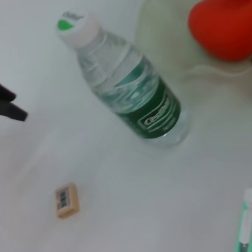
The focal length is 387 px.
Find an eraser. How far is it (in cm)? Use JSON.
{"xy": [68, 199], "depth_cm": 41.6}
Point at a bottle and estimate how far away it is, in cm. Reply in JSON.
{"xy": [128, 88], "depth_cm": 34.2}
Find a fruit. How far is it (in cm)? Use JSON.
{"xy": [224, 21], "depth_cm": 40.7}
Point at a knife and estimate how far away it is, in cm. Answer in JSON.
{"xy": [247, 220], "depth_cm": 32.9}
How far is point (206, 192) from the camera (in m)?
0.369
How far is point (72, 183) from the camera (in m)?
0.432
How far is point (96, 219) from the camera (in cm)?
40.3
